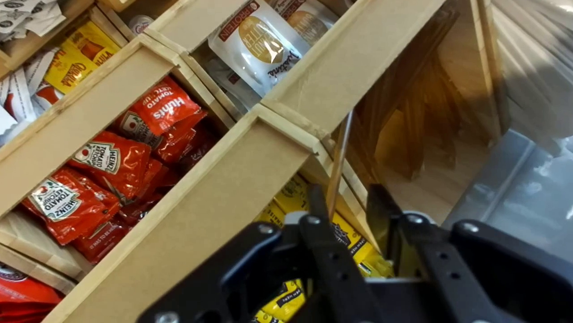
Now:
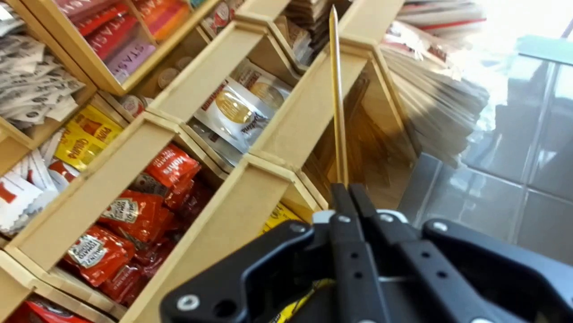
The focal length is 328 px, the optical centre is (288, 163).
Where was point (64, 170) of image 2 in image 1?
[55, 99]
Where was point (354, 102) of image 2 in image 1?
[428, 45]
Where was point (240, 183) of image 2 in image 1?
[241, 145]
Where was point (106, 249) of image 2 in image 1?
[81, 202]
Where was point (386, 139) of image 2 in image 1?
[461, 105]
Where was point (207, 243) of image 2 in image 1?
[182, 224]
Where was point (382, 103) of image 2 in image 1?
[468, 52]
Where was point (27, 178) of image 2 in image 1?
[5, 104]
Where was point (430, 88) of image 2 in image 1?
[547, 37]
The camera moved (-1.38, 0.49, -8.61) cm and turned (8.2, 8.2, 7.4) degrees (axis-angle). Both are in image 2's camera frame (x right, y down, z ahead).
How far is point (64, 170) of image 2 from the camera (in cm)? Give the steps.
In image 1: (55, 99)
Lens distortion: small
Corrected for the turn = (55, 99) rotated by (-8.2, -8.2, -7.4) degrees = (-25, 179)
Shift in x = -25 − 64 = -89 px
Pixels from centre = -25 − 288 = -313 px
Depth = (focal length × move right − pixels from centre × move ahead) ÷ shift = (328 × (-1.38) − (-313) × (-8.61)) ÷ (-89) = (-452.64 − 2694.93) ÷ (-89) = -3147.57 ÷ (-89) = 35.4 cm
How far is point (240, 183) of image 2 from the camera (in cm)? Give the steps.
In image 1: (241, 145)
Lens distortion: small
Corrected for the turn = (241, 145) rotated by (-8.2, -8.2, -7.4) degrees = (193, 202)
Shift in x = 193 − 240 = -47 px
Pixels from centre = 193 − 288 = -95 px
Depth = (focal length × move right − pixels from centre × move ahead) ÷ shift = (328 × (-1.38) − (-95) × (-8.61)) ÷ (-47) = (-452.64 − 817.95) ÷ (-47) = -1270.59 ÷ (-47) = 27.0 cm
